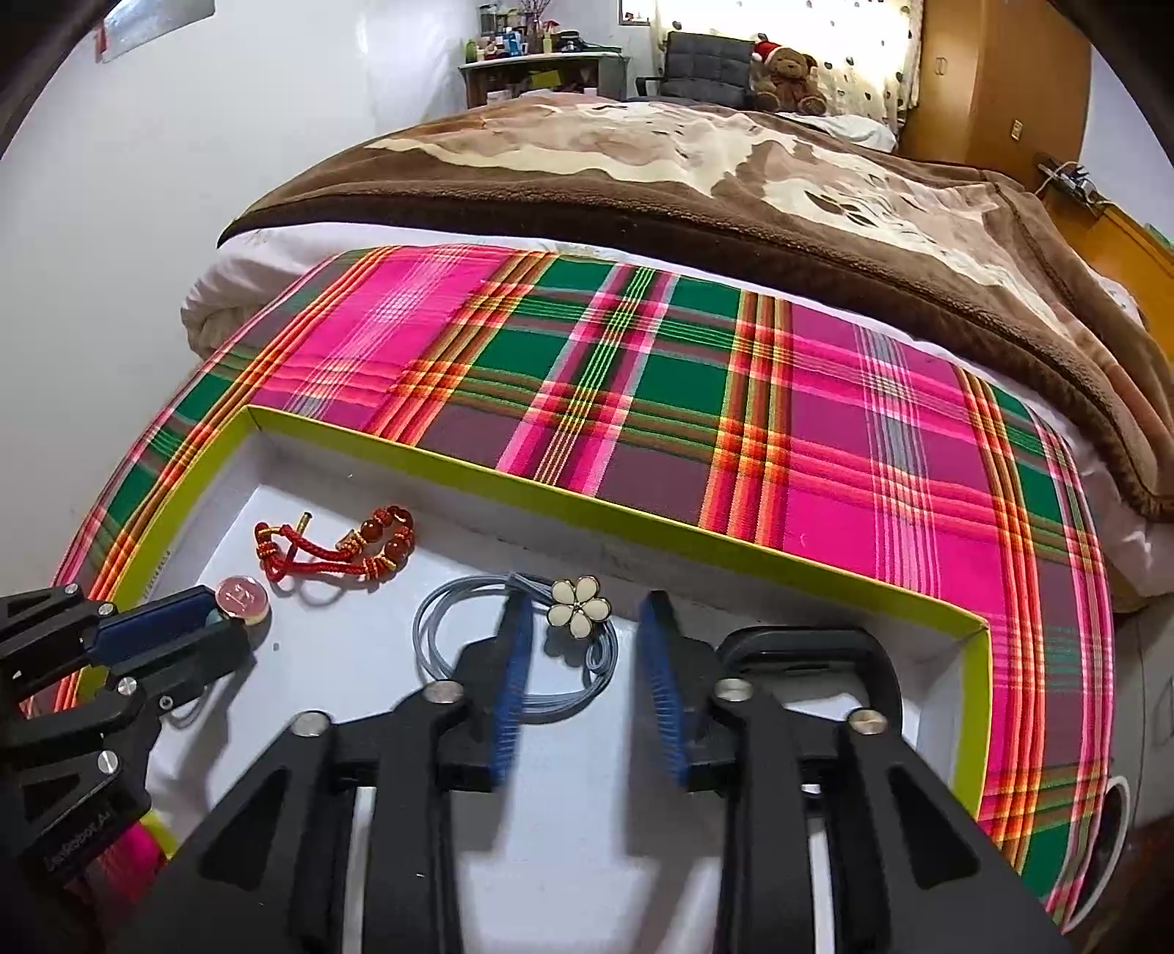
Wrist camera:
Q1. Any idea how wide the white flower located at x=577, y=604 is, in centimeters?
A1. 1.6 centimeters

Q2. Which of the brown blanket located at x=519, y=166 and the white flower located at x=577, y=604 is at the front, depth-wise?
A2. the white flower

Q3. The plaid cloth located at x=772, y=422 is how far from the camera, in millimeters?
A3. 174 millimeters

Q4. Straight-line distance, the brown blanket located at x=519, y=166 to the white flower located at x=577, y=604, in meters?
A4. 0.647 meters

